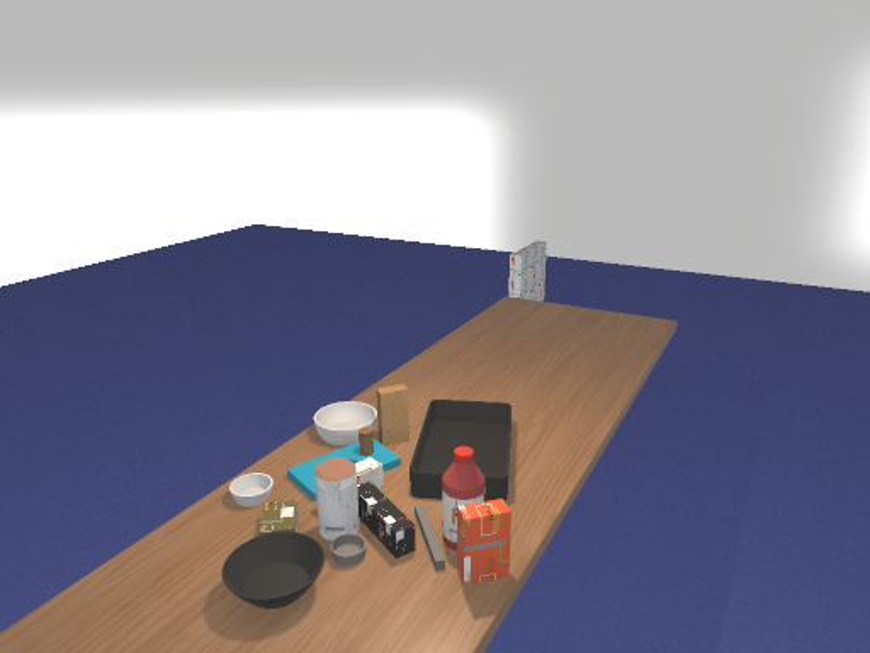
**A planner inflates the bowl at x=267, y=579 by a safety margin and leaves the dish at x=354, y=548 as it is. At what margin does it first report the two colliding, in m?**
0.03

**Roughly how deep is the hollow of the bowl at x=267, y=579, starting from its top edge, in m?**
0.04

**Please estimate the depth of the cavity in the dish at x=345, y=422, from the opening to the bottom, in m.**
0.04

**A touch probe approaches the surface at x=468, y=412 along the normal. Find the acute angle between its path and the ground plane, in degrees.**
2

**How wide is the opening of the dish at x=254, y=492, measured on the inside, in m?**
0.07

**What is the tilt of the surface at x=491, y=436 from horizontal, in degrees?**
0

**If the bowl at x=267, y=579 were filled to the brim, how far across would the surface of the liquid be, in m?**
0.14

